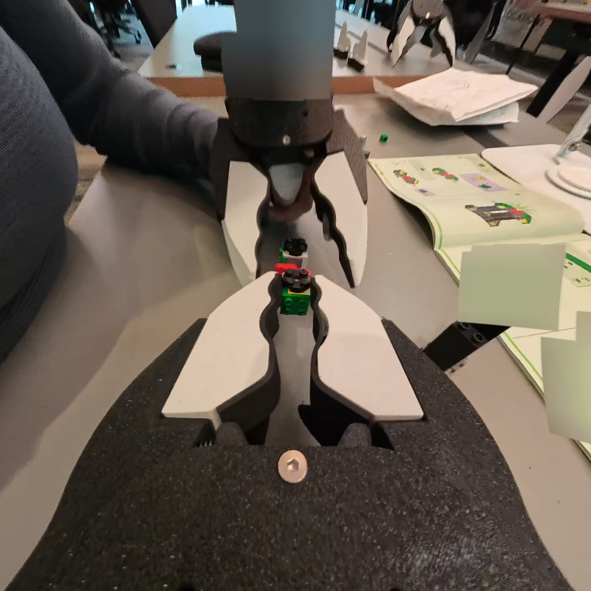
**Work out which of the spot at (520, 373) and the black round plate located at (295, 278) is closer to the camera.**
The black round plate located at (295, 278).

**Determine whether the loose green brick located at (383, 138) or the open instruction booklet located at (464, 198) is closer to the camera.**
The open instruction booklet.

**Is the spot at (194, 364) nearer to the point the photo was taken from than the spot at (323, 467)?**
No.

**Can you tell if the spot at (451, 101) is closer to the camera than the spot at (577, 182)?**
No.

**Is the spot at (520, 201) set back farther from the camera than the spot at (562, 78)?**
No.

